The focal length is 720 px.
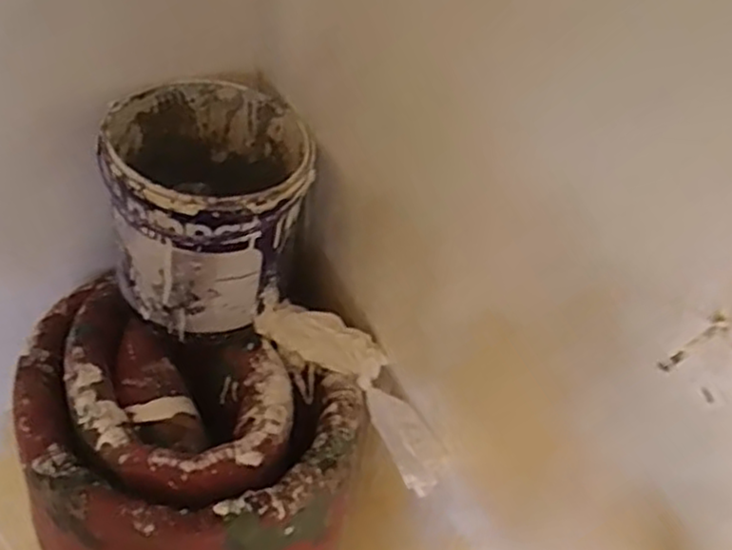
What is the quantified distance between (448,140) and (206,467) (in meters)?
0.356

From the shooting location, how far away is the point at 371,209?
27.01 inches

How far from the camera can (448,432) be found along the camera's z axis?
0.650 meters

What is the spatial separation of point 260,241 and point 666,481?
14.60 inches

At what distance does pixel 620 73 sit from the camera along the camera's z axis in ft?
2.107

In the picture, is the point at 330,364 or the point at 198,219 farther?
the point at 330,364

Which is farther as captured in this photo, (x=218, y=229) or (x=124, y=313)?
(x=124, y=313)

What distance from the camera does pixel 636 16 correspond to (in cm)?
61.1

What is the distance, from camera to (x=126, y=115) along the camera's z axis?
0.646 metres

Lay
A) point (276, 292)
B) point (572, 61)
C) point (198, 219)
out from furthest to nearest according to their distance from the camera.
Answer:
1. point (276, 292)
2. point (572, 61)
3. point (198, 219)

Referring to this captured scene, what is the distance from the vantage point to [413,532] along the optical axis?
0.807m

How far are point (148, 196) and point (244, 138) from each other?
0.171 meters

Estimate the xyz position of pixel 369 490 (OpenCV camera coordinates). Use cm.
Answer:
(0.4, 26.3, 88.2)

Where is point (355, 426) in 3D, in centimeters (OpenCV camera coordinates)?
(-1.0, 13.8, 65.9)

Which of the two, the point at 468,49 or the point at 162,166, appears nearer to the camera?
the point at 468,49

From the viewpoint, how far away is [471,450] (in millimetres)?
635

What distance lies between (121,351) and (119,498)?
0.146 meters

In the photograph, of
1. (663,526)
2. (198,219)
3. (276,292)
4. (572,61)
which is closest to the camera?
(663,526)

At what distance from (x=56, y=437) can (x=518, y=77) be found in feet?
1.655

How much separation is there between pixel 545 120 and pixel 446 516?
396 mm

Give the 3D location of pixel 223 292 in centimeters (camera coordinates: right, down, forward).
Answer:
(-12.8, 1.6, 65.2)

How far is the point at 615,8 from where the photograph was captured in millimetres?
605

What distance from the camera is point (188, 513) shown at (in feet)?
1.932
